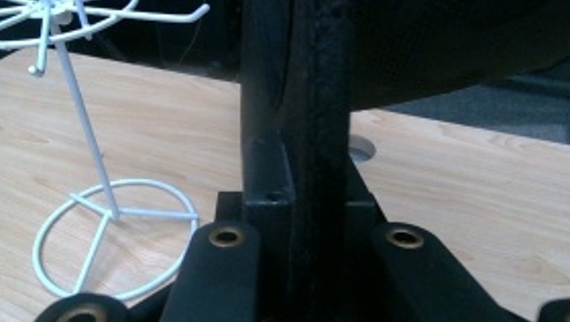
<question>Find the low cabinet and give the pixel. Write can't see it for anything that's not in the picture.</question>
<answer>can't see it</answer>
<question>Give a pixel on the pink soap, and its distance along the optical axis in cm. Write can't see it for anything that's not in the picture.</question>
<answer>can't see it</answer>
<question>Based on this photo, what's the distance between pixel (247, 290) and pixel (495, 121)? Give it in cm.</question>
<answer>approximately 185.6 cm</answer>
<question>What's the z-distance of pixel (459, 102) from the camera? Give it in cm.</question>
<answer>approximately 183.6 cm</answer>
